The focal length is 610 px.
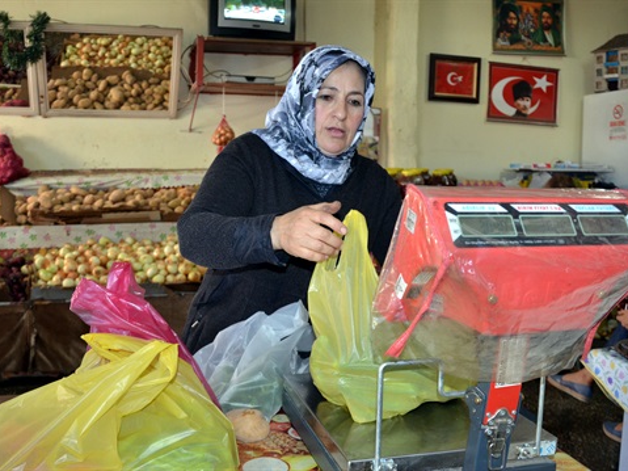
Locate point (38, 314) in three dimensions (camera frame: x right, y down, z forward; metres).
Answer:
(-1.67, 0.48, 3.63)

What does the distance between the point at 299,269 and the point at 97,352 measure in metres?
0.68

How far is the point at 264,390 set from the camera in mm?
1264

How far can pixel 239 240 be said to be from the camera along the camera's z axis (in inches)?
48.7

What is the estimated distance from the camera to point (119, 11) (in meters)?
4.68

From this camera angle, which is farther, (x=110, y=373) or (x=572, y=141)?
(x=572, y=141)

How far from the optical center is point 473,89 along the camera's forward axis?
18.6 ft

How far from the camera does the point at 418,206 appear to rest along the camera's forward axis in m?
0.73

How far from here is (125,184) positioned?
176 inches

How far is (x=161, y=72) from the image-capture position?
4.48m

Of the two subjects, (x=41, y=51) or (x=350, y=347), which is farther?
(x=41, y=51)

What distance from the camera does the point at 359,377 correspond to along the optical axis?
1104mm

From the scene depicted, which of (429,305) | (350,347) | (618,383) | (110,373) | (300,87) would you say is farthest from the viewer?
(618,383)

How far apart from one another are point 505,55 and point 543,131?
0.83 metres

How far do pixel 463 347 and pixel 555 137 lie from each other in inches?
227

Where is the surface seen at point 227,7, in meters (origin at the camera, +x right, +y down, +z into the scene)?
(-0.63, -1.67, 4.45)

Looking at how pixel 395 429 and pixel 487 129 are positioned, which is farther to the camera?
pixel 487 129

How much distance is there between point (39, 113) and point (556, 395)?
3995 mm

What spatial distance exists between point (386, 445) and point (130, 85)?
4040 mm

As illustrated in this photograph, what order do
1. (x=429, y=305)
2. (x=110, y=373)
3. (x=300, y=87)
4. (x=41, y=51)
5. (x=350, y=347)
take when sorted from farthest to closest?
(x=41, y=51)
(x=300, y=87)
(x=350, y=347)
(x=110, y=373)
(x=429, y=305)

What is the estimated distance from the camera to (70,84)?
14.3 feet

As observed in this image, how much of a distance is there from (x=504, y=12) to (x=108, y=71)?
11.8 ft

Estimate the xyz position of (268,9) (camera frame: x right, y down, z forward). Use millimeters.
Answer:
(-341, -1669, 4509)
